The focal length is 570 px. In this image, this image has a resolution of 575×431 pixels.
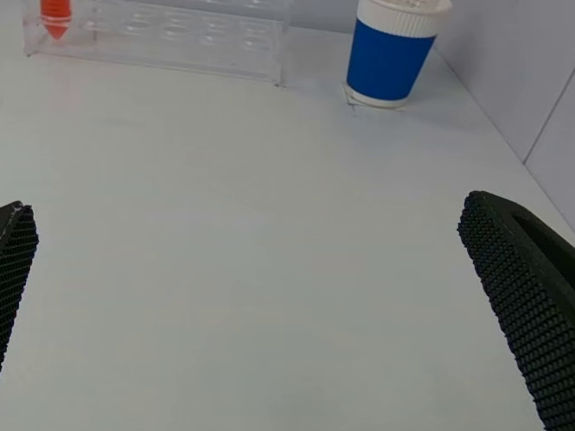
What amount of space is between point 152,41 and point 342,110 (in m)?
0.186

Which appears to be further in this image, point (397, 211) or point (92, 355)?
point (397, 211)

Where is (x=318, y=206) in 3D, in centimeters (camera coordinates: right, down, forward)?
(1.9, -0.5, 38.1)

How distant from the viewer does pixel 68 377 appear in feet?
0.770

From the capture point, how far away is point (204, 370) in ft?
0.836

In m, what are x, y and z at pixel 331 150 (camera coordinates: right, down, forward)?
(0.032, -0.050, 0.446)

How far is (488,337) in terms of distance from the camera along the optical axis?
31.3 centimetres

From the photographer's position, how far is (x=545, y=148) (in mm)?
465

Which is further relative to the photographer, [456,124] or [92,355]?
[456,124]

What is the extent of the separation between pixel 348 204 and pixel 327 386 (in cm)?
15.5

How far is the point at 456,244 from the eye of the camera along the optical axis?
0.377 meters

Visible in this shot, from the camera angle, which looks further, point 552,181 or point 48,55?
point 48,55

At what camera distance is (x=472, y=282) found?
34.8cm

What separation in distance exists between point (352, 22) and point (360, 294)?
468 mm

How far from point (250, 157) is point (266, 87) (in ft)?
0.420

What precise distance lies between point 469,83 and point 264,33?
0.213 meters

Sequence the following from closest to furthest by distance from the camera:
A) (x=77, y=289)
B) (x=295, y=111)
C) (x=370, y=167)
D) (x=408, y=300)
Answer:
1. (x=77, y=289)
2. (x=408, y=300)
3. (x=370, y=167)
4. (x=295, y=111)

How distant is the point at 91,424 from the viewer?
0.719ft

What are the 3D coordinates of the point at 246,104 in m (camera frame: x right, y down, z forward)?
(-0.036, -0.094, 0.484)

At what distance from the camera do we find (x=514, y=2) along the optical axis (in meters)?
0.534

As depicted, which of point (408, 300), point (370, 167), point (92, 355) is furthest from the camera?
point (370, 167)

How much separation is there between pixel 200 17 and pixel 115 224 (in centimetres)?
33.4

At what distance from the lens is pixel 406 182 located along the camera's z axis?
428mm
